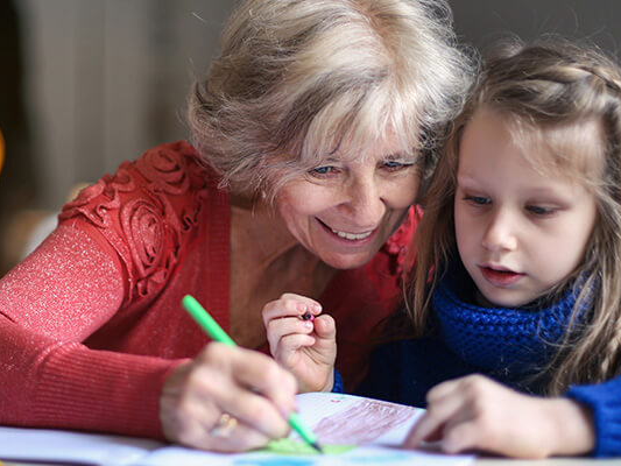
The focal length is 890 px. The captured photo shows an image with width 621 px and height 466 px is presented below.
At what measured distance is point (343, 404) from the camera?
974 millimetres

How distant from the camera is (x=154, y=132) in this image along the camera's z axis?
4486mm

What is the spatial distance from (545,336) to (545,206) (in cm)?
15

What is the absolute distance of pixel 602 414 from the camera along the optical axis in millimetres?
794

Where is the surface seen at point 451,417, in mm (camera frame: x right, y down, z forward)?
(121, 159, 786)

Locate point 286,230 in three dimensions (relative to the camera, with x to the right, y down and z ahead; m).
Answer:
(-0.04, 0.00, 1.40)

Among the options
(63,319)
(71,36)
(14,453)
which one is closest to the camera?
(14,453)

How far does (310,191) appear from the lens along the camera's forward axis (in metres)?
1.20

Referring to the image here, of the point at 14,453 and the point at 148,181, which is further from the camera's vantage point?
the point at 148,181

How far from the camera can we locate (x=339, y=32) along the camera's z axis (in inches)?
46.1

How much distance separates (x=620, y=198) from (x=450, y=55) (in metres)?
0.32

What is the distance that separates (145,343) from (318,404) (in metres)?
0.45

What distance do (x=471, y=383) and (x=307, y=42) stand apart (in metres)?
0.55

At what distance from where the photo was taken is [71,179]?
4.46m

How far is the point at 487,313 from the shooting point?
1073 millimetres

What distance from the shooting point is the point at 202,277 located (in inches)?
53.0

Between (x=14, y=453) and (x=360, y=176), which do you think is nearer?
(x=14, y=453)

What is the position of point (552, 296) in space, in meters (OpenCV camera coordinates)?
(0.28, 0.08, 1.09)

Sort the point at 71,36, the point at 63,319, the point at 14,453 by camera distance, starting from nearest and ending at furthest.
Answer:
the point at 14,453 < the point at 63,319 < the point at 71,36

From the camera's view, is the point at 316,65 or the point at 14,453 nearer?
the point at 14,453

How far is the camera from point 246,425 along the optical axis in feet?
2.50

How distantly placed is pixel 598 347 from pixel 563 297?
0.07 meters

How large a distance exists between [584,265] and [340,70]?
14.9 inches
